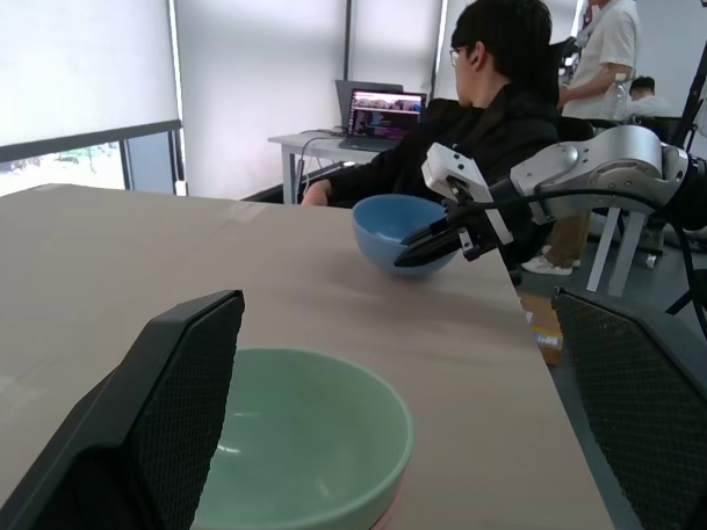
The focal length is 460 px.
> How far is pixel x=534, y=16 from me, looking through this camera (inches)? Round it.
36in
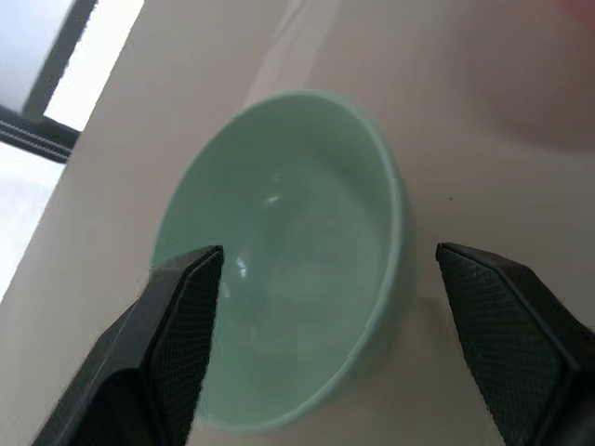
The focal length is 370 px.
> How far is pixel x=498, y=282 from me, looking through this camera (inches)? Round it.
3in
